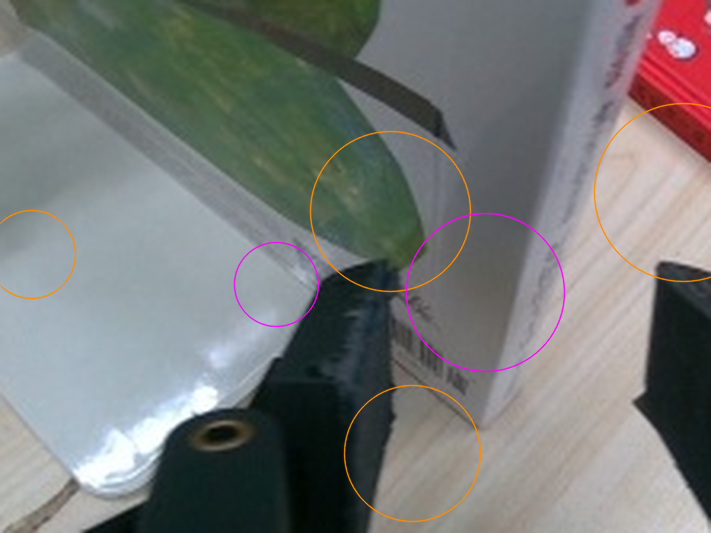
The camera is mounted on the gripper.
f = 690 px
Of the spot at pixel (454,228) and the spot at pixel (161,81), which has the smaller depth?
spot at pixel (454,228)
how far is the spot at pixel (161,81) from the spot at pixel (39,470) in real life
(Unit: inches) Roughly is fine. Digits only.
3
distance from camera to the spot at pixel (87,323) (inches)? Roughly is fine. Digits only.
7
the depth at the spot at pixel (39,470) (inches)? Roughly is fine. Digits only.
6
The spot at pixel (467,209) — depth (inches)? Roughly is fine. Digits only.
4
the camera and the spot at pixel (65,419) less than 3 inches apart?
No
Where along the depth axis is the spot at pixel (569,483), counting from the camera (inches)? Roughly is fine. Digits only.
6
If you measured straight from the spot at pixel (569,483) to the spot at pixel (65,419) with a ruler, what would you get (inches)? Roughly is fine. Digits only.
4
